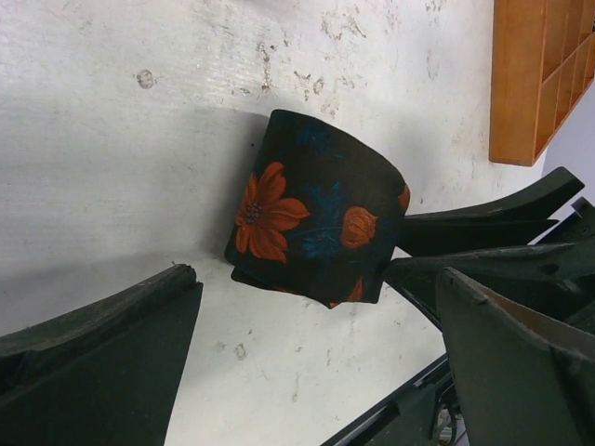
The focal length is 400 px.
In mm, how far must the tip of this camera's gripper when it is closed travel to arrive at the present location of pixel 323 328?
142

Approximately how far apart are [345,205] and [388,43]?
0.153m

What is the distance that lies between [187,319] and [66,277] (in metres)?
0.049

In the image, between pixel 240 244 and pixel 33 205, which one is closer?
pixel 33 205

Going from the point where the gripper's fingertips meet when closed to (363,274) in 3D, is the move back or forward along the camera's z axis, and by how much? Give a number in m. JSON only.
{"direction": "forward", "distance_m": 0.043}

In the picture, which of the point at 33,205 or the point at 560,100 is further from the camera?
the point at 560,100

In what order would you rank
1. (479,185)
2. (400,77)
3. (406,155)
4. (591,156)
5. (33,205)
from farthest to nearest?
(591,156) > (479,185) > (406,155) > (400,77) > (33,205)

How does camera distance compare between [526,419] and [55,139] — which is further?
[55,139]

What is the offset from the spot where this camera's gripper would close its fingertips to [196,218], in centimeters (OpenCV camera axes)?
(-5.2, -2.1, 3.6)

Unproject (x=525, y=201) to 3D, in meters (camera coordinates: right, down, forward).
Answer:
(0.137, -0.013, 0.231)

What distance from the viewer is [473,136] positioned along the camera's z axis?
41.0cm

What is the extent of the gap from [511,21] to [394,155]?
213 millimetres

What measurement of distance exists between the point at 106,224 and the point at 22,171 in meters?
0.032

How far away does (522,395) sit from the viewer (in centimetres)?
7.7

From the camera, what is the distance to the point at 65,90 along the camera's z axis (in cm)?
13.8

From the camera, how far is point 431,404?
0.490m

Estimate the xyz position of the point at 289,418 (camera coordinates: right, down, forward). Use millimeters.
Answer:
(-5, 133, 272)

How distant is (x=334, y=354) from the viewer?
0.296 metres

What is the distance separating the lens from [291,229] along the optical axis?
16.6cm

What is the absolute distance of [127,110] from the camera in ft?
0.505

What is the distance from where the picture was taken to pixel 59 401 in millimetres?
77

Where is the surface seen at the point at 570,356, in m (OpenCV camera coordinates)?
(0.046, 0.023, 0.064)

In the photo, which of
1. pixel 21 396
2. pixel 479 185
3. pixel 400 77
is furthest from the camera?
pixel 479 185

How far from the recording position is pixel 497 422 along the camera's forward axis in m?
0.089

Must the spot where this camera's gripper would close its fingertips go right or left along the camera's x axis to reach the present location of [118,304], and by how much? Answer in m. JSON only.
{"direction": "left", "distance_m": 0.052}

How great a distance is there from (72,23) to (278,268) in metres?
0.113

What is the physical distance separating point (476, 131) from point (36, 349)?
1.411ft
